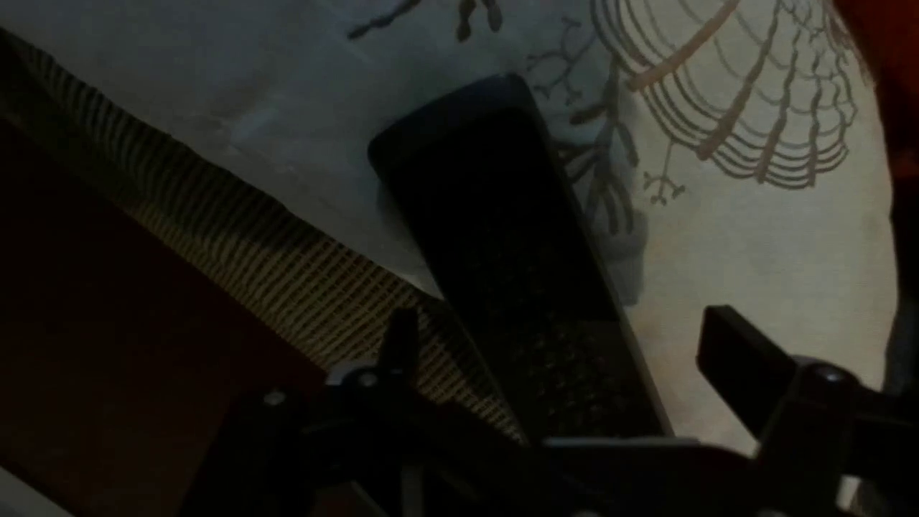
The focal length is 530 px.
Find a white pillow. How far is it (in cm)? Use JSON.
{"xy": [753, 250], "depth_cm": 20.0}
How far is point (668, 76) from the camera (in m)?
0.183
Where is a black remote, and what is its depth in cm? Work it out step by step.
Pixel: (502, 250)
Edge pixels: (455, 312), (593, 247)
Size in the image = √((593 − 455)² + (312 − 247)²) = 153 px
True size ≈ 4.9 cm
Distance from the camera = focal length × true size / size in the image = 530 × 4.9 / 153 = 17.0 cm
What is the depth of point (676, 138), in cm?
18.5
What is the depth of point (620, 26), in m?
0.176
